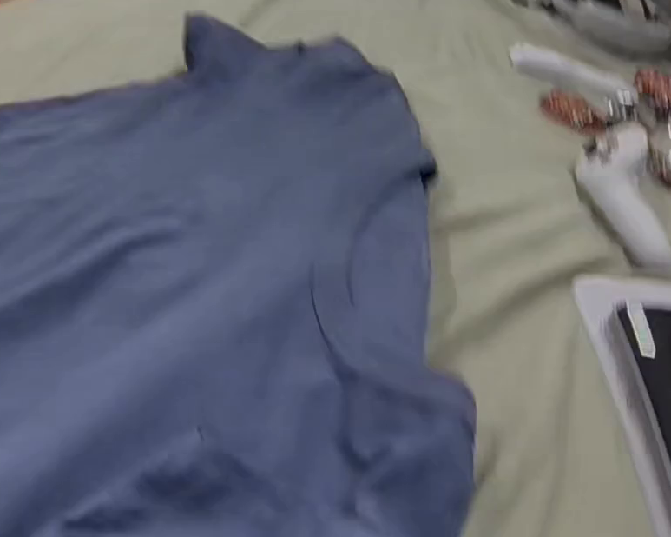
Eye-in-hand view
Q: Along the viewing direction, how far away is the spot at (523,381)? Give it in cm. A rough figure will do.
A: 23 centimeters.
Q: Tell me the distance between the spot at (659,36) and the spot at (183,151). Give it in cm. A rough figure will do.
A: 67 centimeters.
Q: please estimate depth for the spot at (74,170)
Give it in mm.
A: 350 millimeters.
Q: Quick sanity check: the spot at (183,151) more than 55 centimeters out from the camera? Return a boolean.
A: False
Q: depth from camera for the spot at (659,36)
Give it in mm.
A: 592 millimeters.
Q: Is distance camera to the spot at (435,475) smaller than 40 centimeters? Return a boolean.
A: True
